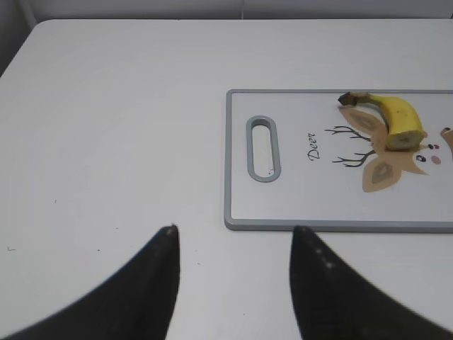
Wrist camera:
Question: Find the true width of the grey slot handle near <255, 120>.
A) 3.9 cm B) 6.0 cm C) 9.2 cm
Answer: A

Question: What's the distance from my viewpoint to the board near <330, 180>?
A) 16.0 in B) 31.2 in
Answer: A

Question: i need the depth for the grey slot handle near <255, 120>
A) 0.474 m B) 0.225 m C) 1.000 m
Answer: A

